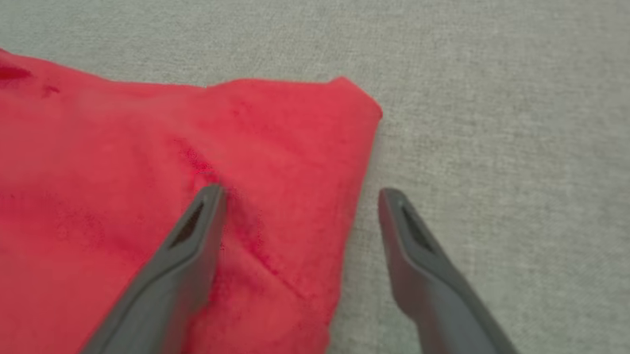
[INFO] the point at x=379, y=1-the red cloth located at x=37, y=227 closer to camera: The red cloth located at x=37, y=227
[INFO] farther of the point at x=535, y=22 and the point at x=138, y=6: The point at x=138, y=6
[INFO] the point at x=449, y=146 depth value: 0.14 meters
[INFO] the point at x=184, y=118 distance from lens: 0.14 meters
